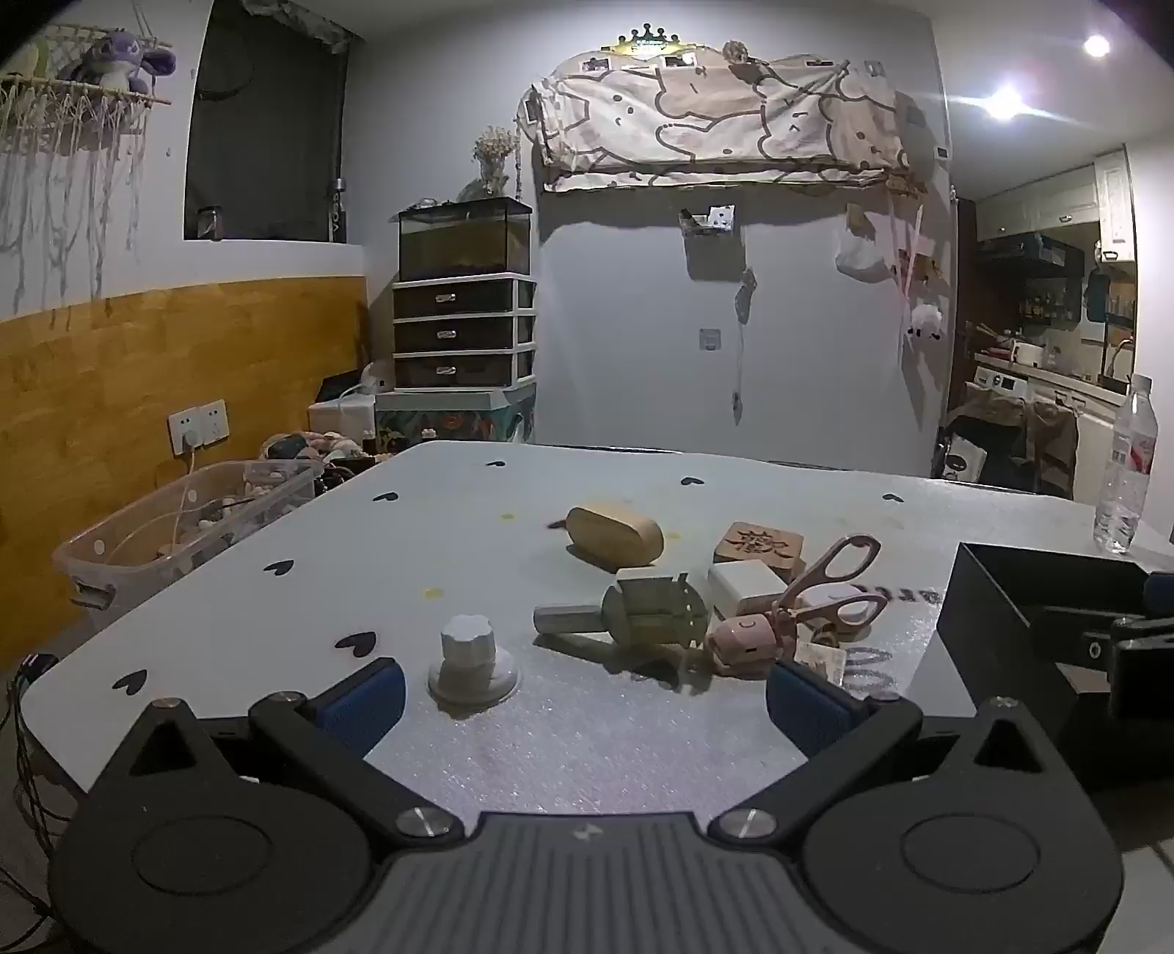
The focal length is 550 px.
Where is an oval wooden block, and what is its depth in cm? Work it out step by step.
Location: (613, 534)
Edge pixels: (602, 564), (625, 509)
Size in pixels = sqrt((625 - 602)**2 + (564 - 509)**2) = 60 px
Actual size ~ 4.9 cm
Distance from the camera = focal length * actual size / size in pixels = 550 * 4.9 / 60 = 44.9 cm
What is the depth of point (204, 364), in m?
0.94
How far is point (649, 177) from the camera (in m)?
1.15
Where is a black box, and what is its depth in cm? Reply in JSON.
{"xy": [996, 641], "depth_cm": 24.3}
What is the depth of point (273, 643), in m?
0.33
